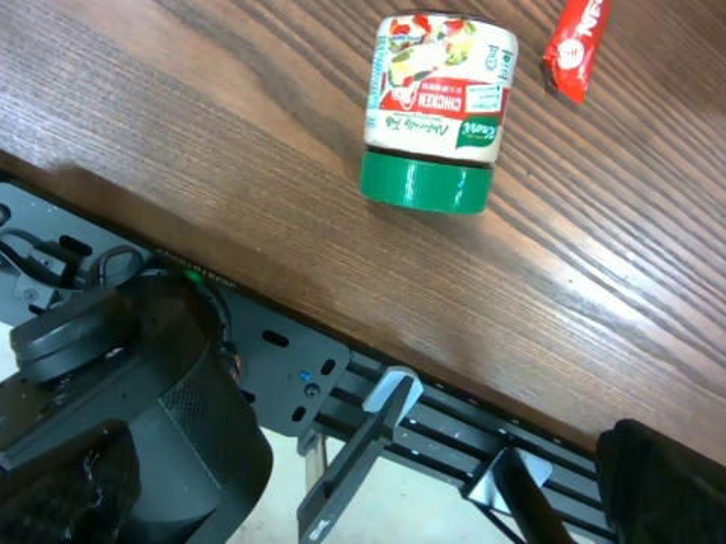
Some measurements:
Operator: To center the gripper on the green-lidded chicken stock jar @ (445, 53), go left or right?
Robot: right
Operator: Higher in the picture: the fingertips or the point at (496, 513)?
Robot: the fingertips
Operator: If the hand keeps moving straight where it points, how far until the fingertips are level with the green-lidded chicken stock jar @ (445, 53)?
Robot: 6.1 inches
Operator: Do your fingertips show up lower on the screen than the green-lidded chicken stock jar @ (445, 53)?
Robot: yes
